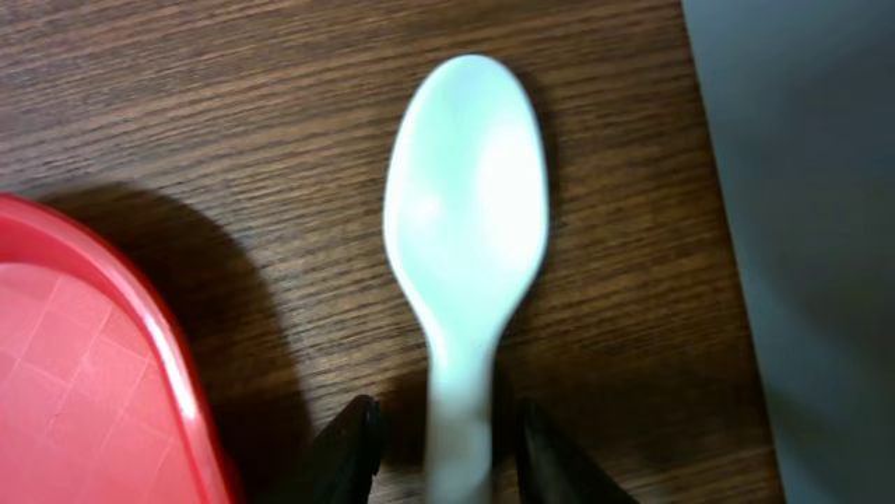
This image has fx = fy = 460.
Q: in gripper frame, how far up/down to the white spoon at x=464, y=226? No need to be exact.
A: up: 4 centimeters
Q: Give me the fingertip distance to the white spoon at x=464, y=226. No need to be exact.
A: 4 centimeters
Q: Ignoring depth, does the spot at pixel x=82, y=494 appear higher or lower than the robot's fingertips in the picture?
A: lower
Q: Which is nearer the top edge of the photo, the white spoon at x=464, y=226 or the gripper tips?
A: the white spoon at x=464, y=226
